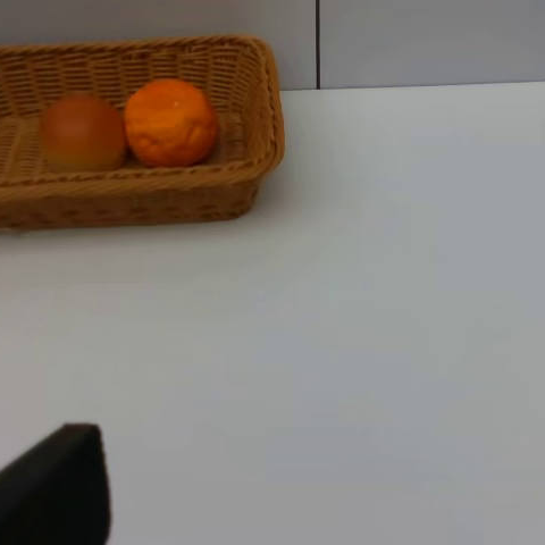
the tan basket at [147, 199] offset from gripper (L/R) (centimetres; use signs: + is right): -14
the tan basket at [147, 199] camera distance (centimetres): 49
